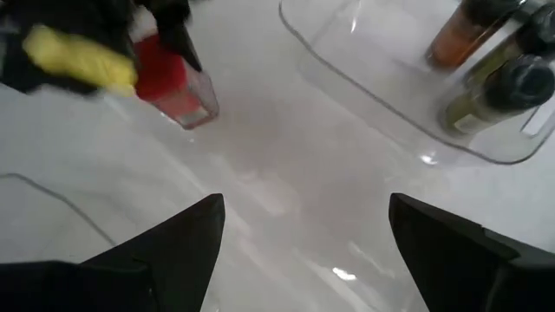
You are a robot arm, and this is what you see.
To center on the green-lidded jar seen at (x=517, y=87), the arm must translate right.
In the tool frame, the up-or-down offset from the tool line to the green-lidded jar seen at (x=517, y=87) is 1.2 in up.
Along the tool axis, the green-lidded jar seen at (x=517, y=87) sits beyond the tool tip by 5.3 in.
